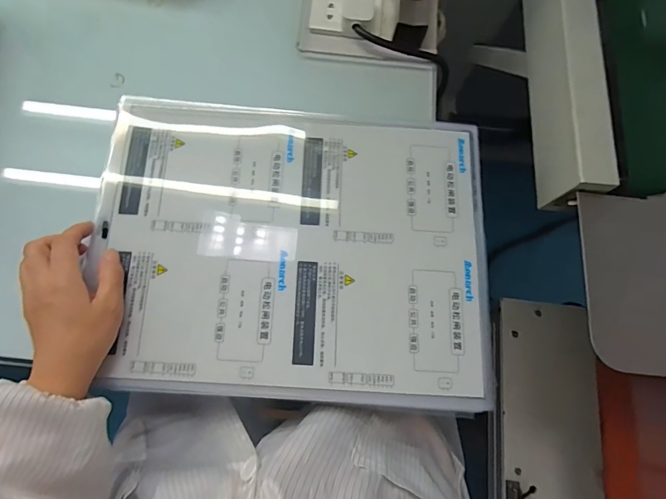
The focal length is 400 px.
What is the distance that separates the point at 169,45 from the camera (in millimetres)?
575

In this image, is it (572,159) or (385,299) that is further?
(572,159)

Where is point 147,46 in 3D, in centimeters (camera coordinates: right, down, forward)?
(-26.8, -29.2, 56.0)

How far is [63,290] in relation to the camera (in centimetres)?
31.4

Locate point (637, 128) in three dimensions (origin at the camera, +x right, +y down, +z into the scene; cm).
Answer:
(87.4, -35.1, 123.7)

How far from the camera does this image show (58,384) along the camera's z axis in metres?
0.31

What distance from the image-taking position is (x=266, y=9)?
62.8cm

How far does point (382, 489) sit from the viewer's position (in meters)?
0.33

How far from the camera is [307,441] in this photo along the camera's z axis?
1.095 feet

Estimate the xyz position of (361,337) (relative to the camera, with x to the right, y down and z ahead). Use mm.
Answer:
(25, 83, 382)

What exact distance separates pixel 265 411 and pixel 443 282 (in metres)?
0.23

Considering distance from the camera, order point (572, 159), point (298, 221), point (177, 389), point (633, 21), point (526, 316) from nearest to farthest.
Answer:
point (177, 389)
point (298, 221)
point (572, 159)
point (526, 316)
point (633, 21)

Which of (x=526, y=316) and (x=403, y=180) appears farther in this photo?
(x=526, y=316)

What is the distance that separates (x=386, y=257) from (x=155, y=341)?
232mm

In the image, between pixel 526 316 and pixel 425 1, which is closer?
pixel 425 1

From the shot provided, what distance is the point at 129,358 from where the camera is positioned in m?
0.36

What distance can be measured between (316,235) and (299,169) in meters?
0.07

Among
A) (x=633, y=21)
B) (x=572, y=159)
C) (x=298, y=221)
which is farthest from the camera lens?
(x=633, y=21)

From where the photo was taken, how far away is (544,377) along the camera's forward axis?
69.5 centimetres

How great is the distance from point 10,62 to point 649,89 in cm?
147.7

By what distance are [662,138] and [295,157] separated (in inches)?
49.34

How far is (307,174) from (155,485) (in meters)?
0.31

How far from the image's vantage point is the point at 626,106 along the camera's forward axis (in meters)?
1.23
